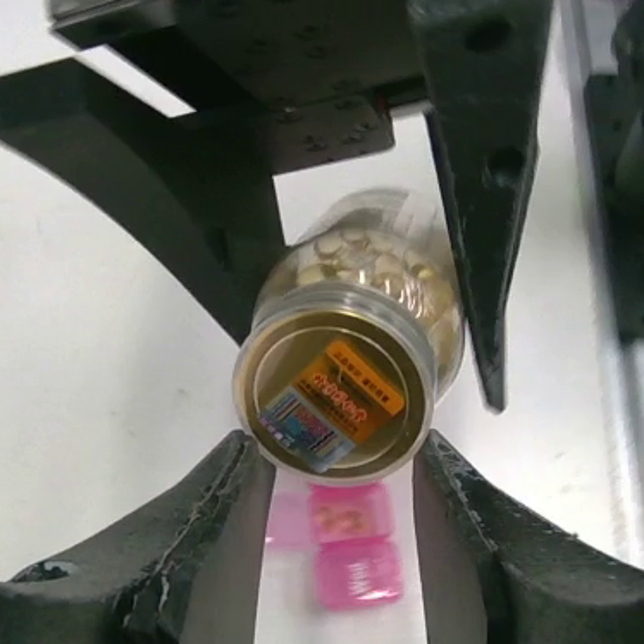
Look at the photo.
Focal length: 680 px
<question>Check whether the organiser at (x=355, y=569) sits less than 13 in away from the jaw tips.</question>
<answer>yes</answer>
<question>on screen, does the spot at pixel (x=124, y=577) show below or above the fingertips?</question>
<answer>below</answer>
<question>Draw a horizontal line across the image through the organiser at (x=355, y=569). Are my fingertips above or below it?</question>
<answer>above</answer>
